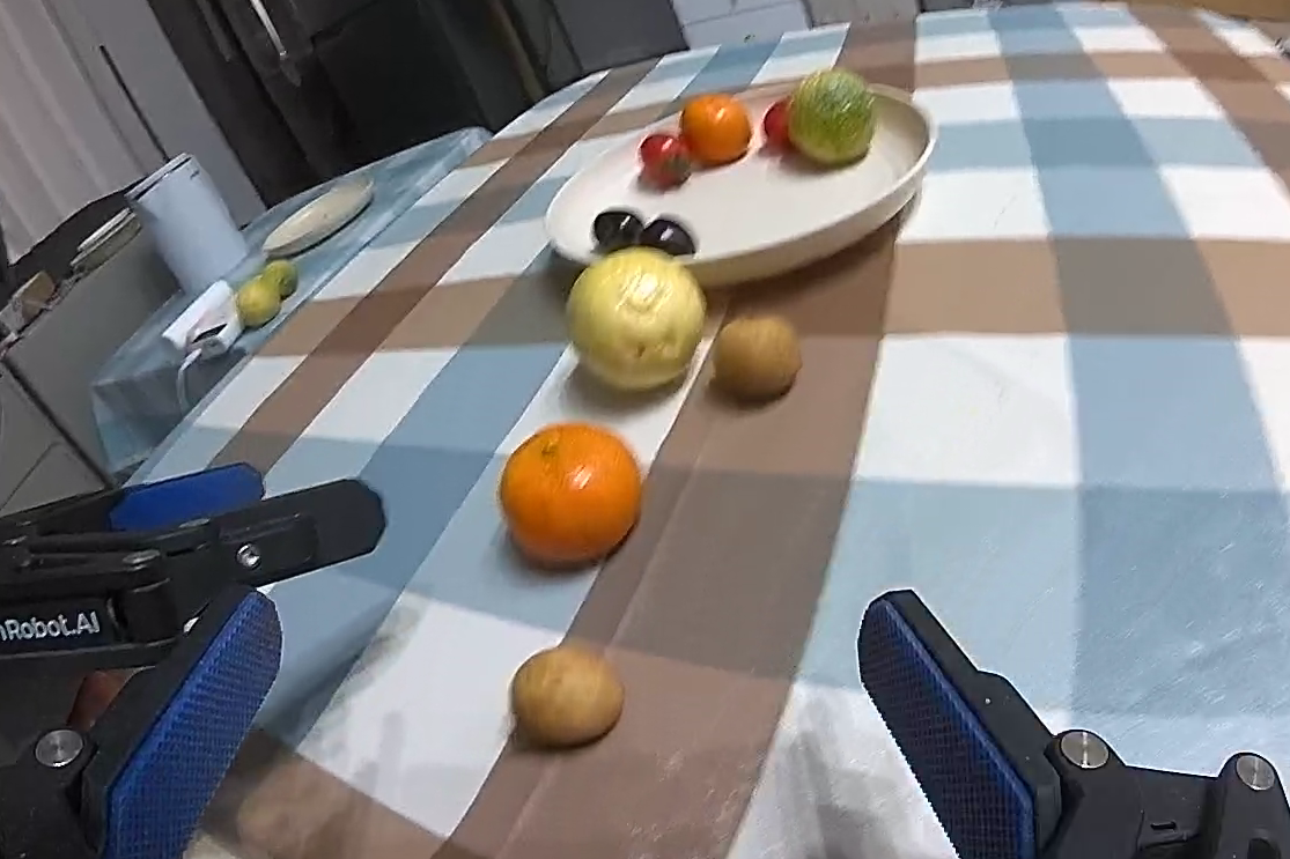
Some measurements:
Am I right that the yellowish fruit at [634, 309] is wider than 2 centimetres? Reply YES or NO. YES.
